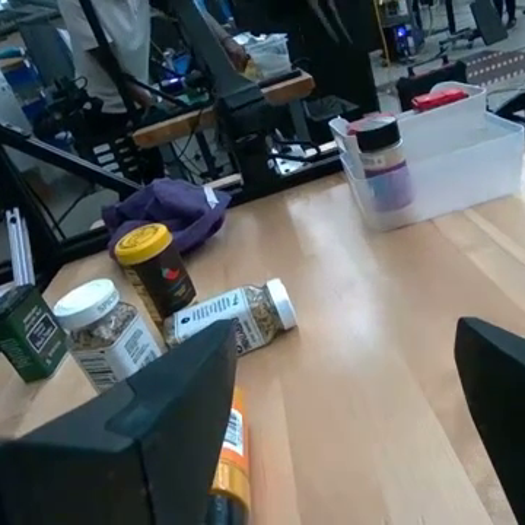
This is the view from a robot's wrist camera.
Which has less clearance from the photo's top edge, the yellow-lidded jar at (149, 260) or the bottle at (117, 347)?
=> the yellow-lidded jar
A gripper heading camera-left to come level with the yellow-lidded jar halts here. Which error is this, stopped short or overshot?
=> stopped short
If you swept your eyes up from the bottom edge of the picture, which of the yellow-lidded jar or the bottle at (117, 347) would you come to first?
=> the bottle
